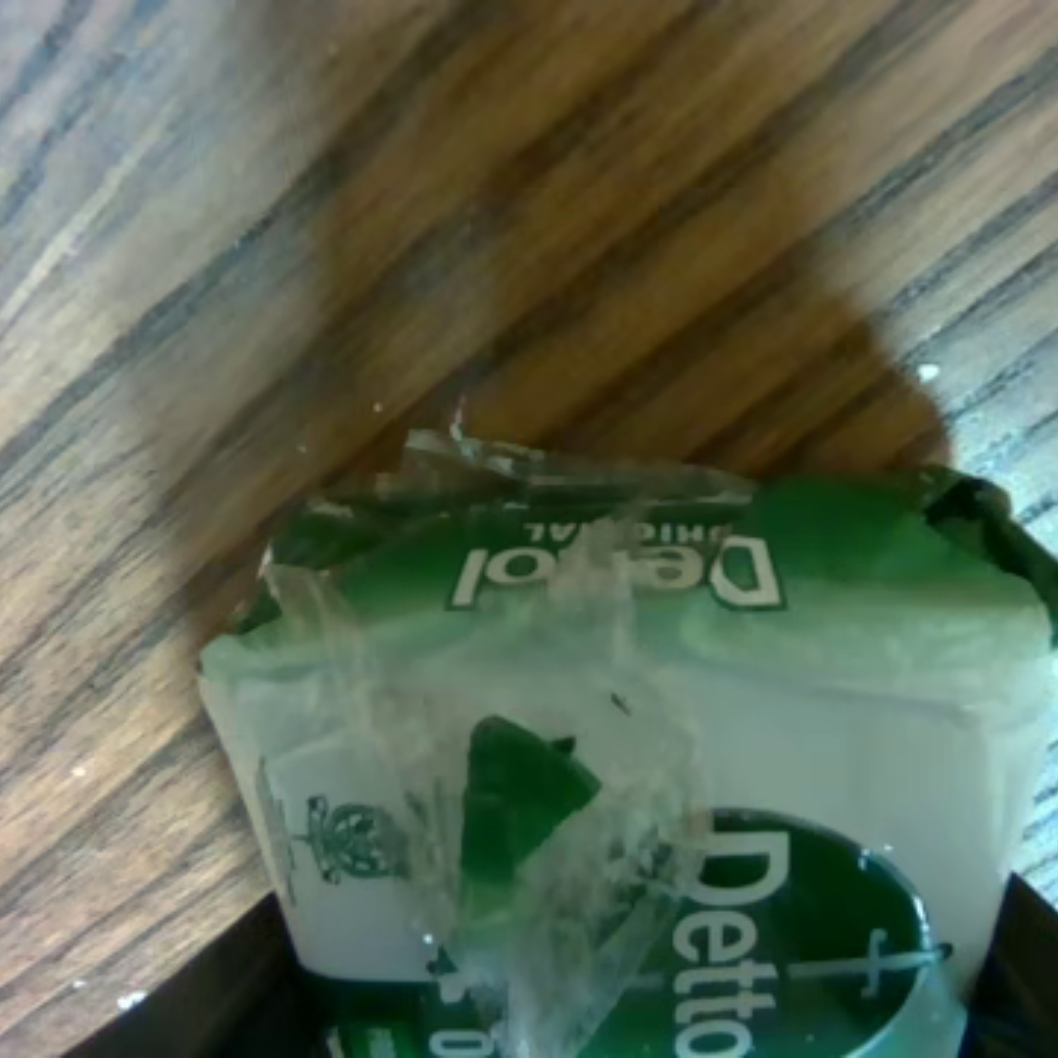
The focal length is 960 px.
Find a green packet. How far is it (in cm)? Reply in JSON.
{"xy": [630, 703], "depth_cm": 5.5}
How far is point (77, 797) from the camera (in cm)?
9.3
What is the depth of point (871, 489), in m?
0.071
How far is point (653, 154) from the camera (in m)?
0.067
